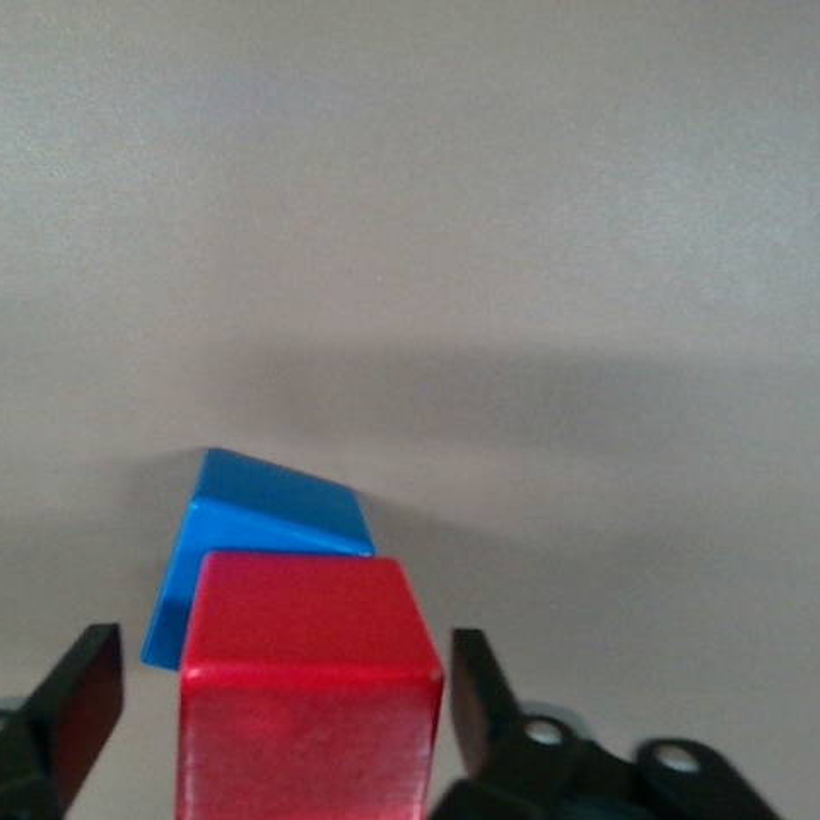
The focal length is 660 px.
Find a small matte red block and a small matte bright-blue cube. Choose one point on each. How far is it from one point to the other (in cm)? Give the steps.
Small matte red block: pixel (306, 685), depth ≈ 12.3 cm
Small matte bright-blue cube: pixel (272, 499), depth ≈ 18.5 cm
Difference in the image plane ≈ 2.9 cm
Depth difference = 18.5 − 12.3 = 6.2 cm
Straight-line distance = √(difference in the image plane² + depth difference²) = √(2.9² + 6.2²) = 6.8 cm
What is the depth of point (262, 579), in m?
0.154
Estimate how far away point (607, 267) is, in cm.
20.8
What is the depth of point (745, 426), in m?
0.225
